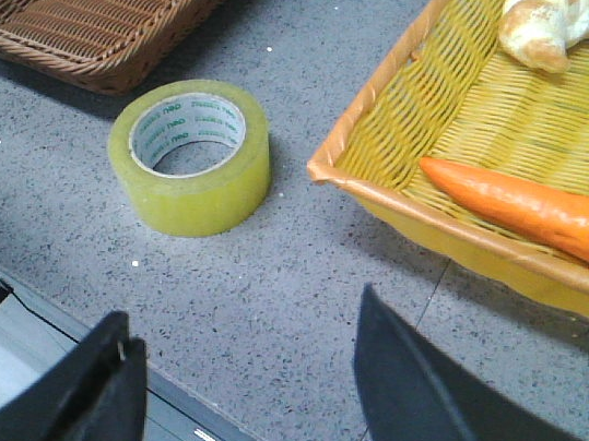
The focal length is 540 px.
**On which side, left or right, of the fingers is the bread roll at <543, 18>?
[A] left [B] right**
B

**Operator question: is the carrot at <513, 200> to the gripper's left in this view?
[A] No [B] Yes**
A

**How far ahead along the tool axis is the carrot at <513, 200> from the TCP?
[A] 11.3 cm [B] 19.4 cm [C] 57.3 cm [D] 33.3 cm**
B

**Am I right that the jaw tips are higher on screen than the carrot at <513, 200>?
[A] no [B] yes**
A

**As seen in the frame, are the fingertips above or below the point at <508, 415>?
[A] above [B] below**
A

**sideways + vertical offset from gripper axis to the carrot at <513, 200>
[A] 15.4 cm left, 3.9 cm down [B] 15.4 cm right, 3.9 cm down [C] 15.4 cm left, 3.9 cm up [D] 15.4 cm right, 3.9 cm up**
B

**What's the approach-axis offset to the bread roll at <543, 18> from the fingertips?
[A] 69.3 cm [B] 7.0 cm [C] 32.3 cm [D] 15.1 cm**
C

